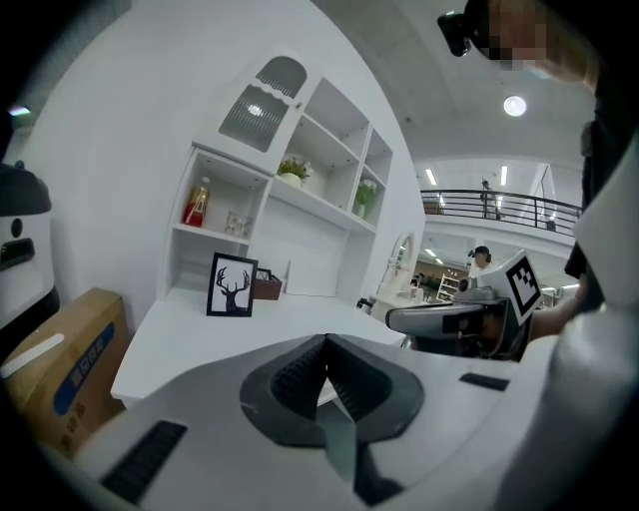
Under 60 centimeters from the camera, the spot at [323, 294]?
No.

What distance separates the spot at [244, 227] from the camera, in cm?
49.3 centimeters.

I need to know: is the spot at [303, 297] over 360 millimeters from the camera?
Yes.

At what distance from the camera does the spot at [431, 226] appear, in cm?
345.1 centimeters.

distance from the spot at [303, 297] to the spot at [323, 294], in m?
0.200 meters.

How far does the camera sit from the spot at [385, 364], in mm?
60 millimeters.

